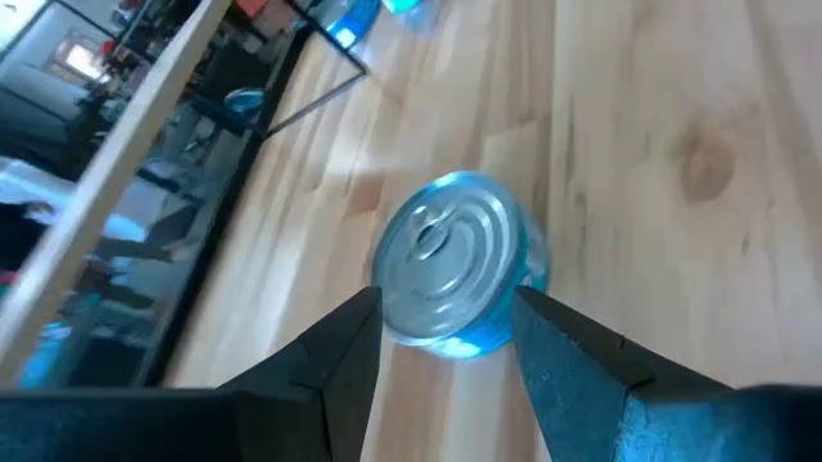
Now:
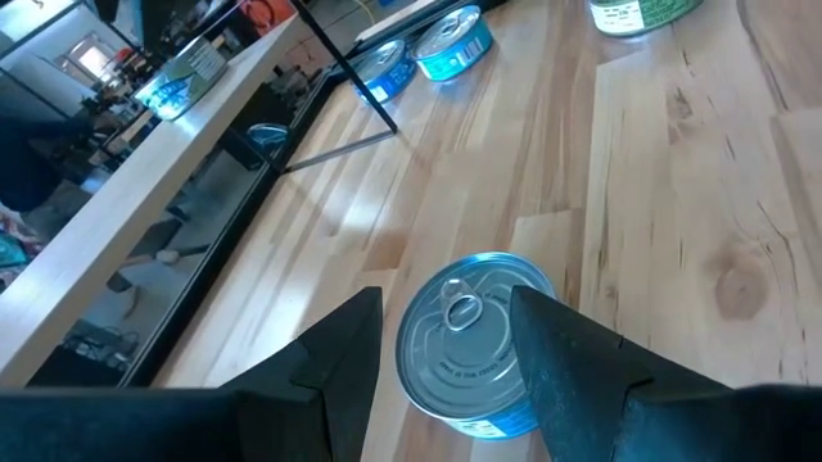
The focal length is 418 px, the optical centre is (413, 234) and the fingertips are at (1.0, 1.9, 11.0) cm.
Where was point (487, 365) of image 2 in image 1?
[453, 287]
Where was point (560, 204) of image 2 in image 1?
[526, 115]
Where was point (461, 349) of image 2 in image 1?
[429, 275]
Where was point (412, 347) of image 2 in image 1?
[386, 280]
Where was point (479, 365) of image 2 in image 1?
[447, 287]
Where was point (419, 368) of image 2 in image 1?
[392, 300]
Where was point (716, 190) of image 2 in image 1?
[681, 68]
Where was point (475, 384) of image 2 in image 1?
[444, 306]
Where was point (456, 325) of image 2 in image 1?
[423, 252]
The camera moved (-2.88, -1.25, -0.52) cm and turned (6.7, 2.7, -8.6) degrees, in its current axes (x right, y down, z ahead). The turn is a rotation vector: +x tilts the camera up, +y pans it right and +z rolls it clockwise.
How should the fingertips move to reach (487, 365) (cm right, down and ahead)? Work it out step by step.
In image 1: (453, 287)
Lens distortion: small
Without the rotation = (453, 287) rotated by (-6.7, -2.7, 8.6) degrees = (422, 341)
Parallax in x = 422 - 487 = -65 px
Pixels from centre = 422 - 413 = 9 px
Depth = (focal length * move right - pixels from centre * move ahead) / parallax = (418 * (-2.88) - 9 * (-0.52)) / (-65) = (-1203.84 - (-4.68)) / (-65) = -1199.16 / (-65) = 18.4 cm
Right of the camera = (x - centre x) * depth / focal length = (487 - 413) * 18.4 / 418 = 3.3 cm
Down from the camera = (y - centre y) * depth / focal length = (365 - 234) * 18.4 / 418 = 5.8 cm
Offset = (right, down, depth) - fingertips = (3.3, 5.8, 18.4) - (1.0, 1.9, 11.0) = (2.3, 3.9, 7.4) cm
Is that point where the fingertips would close? no
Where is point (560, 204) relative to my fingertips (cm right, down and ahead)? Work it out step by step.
In image 1: (526, 115)
Lens distortion: small
Without the rotation = (526, 115) rotated by (-6.7, -2.7, 8.6) degrees = (515, 183)
Parallax in x = 515 - 560 = -45 px
Pixels from centre = 515 - 413 = 102 px
Depth = (focal length * move right - pixels from centre * move ahead) / parallax = (418 * (-2.88) - 102 * (-0.52)) / (-45) = (-1203.84 - (-53.04)) / (-45) = -1150.8 / (-45) = 25.6 cm
Right of the camera = (x - centre x) * depth / focal length = (560 - 413) * 25.6 / 418 = 9.0 cm
Down from the camera = (y - centre y) * depth / focal length = (204 - 234) * 25.6 / 418 = -1.8 cm
Offset = (right, down, depth) - fingertips = (9.0, -1.8, 25.6) - (1.0, 1.9, 11.0) = (8.0, -3.7, 14.6) cm
Is that point where the fingertips would close? no
